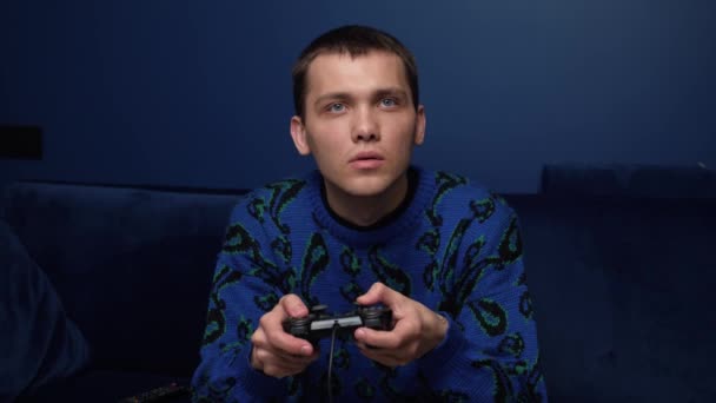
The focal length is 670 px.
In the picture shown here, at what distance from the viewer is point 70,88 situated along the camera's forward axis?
8.81 ft

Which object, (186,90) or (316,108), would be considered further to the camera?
(186,90)

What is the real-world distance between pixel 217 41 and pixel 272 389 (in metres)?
1.83

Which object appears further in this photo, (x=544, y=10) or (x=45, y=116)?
(x=45, y=116)

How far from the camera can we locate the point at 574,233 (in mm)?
1459

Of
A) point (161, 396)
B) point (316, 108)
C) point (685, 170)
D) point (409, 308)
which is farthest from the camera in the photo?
point (685, 170)

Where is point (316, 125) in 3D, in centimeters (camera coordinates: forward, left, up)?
(105, 7, 12)

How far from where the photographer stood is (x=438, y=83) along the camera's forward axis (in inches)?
94.6

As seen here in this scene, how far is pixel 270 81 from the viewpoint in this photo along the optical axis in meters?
2.51

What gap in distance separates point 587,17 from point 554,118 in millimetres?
361

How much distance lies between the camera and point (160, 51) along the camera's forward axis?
2.58m

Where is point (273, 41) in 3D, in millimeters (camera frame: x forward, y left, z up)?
(2480, 312, 590)

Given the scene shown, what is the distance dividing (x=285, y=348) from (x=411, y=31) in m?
1.82

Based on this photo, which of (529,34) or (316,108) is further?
(529,34)

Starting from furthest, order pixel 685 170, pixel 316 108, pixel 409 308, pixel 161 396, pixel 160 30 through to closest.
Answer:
pixel 160 30
pixel 685 170
pixel 161 396
pixel 316 108
pixel 409 308

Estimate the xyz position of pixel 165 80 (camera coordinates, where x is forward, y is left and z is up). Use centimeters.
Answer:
(259, 74, 47)

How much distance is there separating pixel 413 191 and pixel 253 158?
4.99 feet

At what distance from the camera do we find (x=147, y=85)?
8.56 feet

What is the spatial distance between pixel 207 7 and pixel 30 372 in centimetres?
153

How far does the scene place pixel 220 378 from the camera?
0.96 meters

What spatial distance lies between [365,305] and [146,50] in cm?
214

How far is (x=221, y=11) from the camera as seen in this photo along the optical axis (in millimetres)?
2502

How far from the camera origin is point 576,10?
2.31 metres
